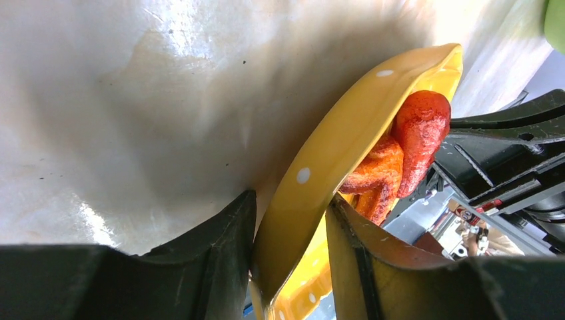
What distance separates the surface at (496, 16) from the camera in m?
0.225 m
What's the camera depth reading for the surface at (445, 37) in m?
0.188 m
Where along the depth axis is the surface at (496, 166), counting from the camera in m?
0.238 m
